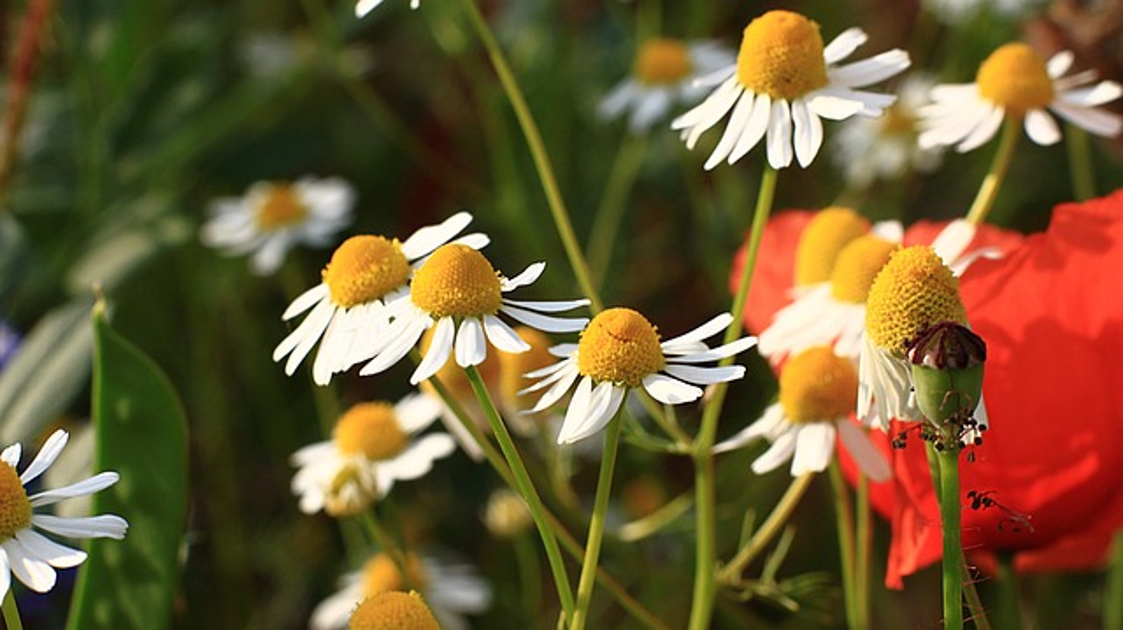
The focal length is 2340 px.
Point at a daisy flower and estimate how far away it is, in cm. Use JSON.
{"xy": [788, 90], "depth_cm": 22.1}
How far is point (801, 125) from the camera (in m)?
0.217
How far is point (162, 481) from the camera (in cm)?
22.7
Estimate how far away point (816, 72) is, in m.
0.222
